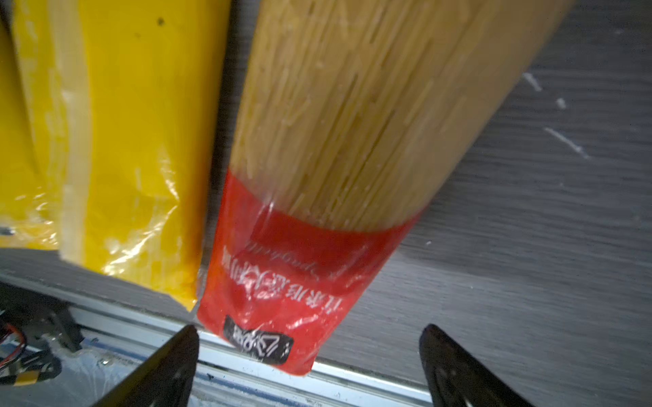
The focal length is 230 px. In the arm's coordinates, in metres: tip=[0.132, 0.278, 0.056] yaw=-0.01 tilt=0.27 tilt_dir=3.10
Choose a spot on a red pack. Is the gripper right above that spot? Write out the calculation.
Red pack: pixel (299, 282)
Spot straight below the gripper: (317, 308)
Offset right in the picture ≈ -0.008 m
Offset up in the picture ≈ 0.015 m
Picture right, in the arm's axes = (cos(yaw), sin(yaw)) = (cos(-0.01), sin(-0.01)) = (1.000, -0.010)
Picture up, in the arm's axes = (-sin(yaw), cos(yaw)) = (0.010, 1.000)
Move = offset right × picture right + offset up × picture up = -0.008 × (1.000, -0.010) + 0.015 × (0.010, 1.000) = (-0.008, 0.015) m
Goal = tip + move = (0.132, 0.278) + (-0.008, 0.015) = (0.124, 0.293) m
Length of the move = √((-0.008)² + 0.015²) = 0.017 m
Lined up (within 0.02 m)? 0.017 < 0.02, so yes
